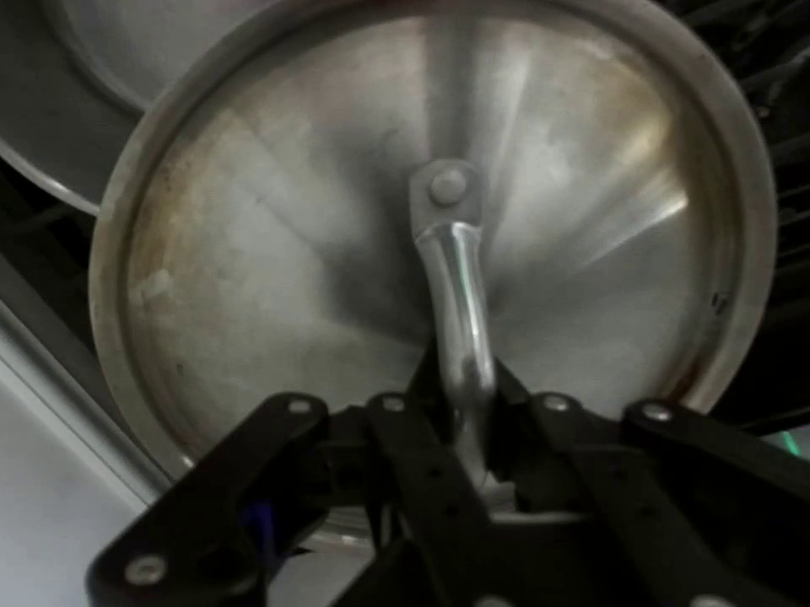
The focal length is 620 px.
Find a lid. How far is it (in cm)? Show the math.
Pixel: (295, 252)
Opposite edges: (93, 254), (771, 173)
Size in the image = √((771 − 93)² + (254 − 173)²) = 683 px
Actual size ≈ 17.5 cm
Distance from the camera = focal length × actual size / size in the image = 620 × 17.5 / 683 = 15.9 cm
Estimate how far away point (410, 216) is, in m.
0.156
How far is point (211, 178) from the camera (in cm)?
15.8
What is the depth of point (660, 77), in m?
0.151
